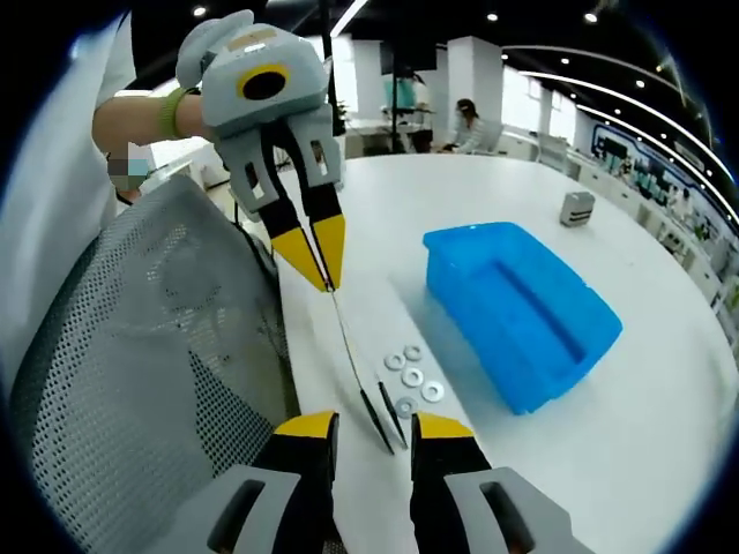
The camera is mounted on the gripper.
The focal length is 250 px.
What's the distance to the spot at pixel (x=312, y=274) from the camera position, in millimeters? approx. 149 mm
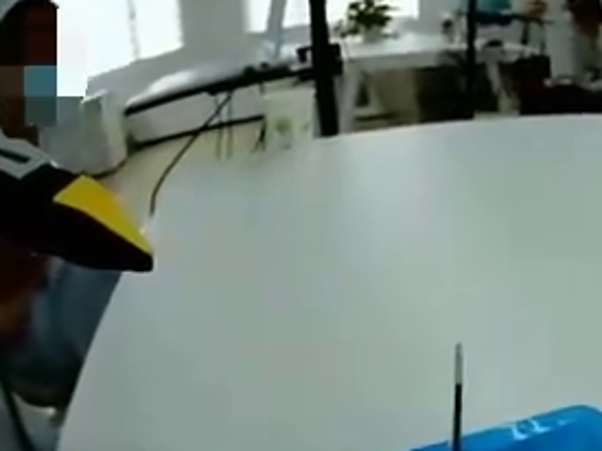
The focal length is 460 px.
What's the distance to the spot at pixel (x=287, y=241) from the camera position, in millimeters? approx. 386 mm
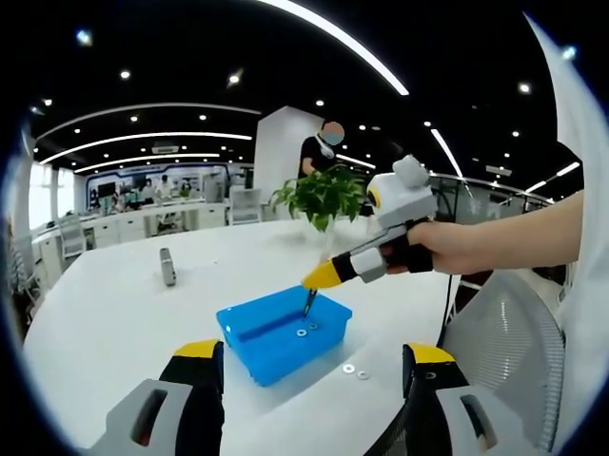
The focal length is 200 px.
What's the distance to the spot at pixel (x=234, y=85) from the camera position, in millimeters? approx. 2164 mm
